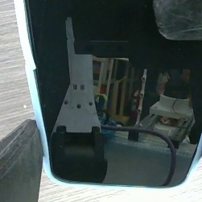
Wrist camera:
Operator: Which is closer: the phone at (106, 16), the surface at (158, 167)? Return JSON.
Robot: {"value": "phone at (106, 16)"}
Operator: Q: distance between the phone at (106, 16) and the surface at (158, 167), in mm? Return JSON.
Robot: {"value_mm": 82}
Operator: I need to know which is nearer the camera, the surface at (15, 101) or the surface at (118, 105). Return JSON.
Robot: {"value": "surface at (118, 105)"}
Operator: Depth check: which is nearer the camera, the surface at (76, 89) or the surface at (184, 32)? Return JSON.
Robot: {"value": "surface at (184, 32)"}
